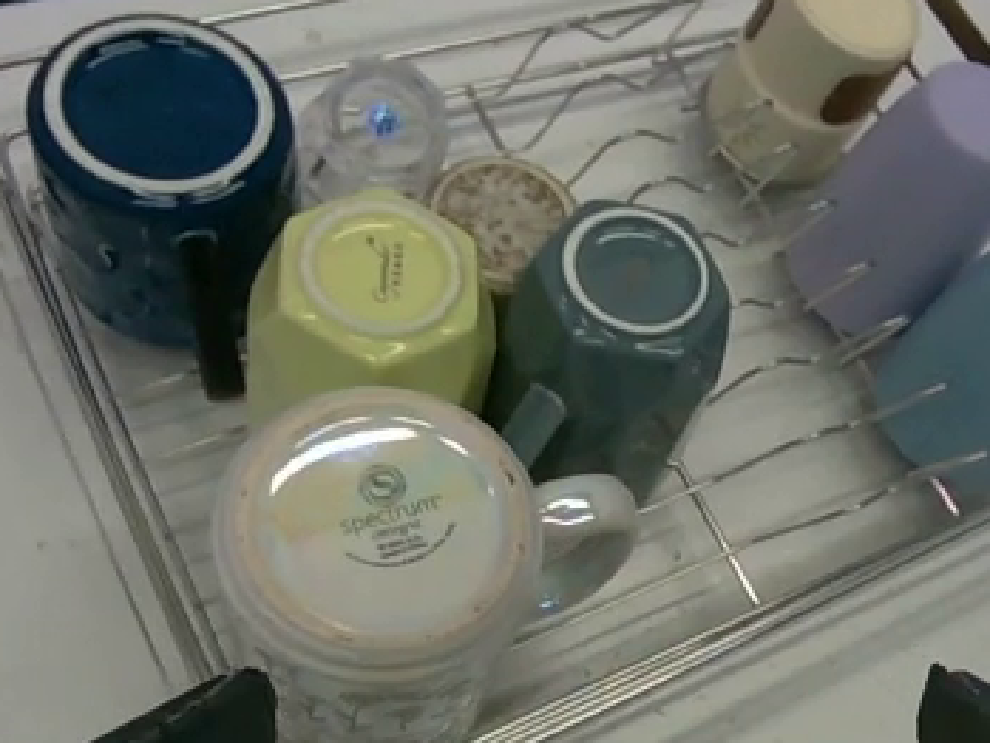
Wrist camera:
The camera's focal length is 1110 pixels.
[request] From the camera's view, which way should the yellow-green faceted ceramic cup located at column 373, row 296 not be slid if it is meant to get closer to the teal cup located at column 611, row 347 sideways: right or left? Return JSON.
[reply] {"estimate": "left"}
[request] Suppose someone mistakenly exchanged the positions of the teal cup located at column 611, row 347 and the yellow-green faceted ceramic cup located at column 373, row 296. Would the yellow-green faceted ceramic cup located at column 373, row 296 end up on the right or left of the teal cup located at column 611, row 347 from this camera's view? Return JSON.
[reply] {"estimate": "right"}
